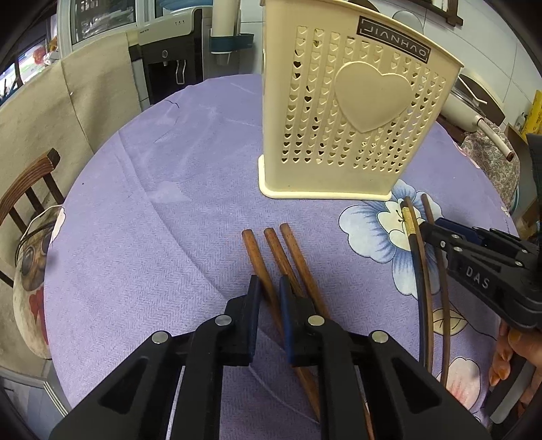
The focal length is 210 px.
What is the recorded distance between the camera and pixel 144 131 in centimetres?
23.6

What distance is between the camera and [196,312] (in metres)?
0.115

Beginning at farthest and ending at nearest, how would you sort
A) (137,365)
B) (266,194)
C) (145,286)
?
(266,194), (145,286), (137,365)

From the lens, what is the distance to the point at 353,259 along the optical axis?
14.5 cm

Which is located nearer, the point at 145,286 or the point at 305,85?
the point at 305,85

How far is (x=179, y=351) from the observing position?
0.061 meters

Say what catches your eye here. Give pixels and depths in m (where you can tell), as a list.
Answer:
- cream heart-perforated utensil holder (356, 112): 0.109 m
- water dispenser (169, 61)
- printed cushion (30, 264)
- wooden chair (30, 183)

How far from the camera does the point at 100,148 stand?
22.0 centimetres

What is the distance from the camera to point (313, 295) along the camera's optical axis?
0.124 metres

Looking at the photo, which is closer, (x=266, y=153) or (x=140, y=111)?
(x=266, y=153)

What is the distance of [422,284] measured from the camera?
13.1cm

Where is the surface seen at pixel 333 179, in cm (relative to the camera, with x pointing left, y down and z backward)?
(-5.2, -3.9, -16.3)

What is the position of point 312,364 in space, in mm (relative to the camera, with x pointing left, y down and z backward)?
(-16, 51, -65)

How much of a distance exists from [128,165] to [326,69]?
224 millimetres

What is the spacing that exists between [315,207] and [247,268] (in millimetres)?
78

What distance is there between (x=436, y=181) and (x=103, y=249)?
38.6cm

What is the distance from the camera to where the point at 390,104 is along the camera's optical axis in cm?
10.0
